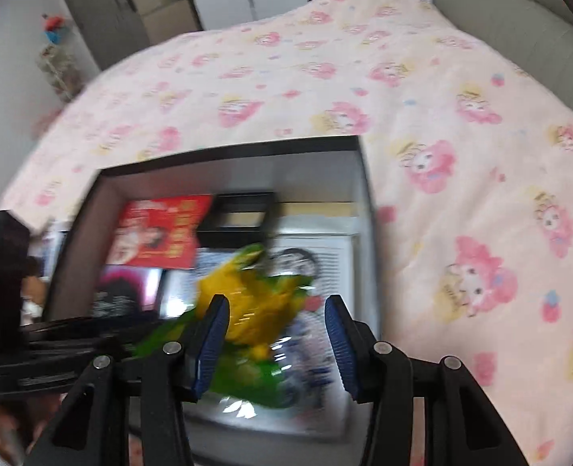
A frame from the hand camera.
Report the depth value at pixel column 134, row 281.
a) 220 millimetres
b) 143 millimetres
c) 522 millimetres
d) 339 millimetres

a

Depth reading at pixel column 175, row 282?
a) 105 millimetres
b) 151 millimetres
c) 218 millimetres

c

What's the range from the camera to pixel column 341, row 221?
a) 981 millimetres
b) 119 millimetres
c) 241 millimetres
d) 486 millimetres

c

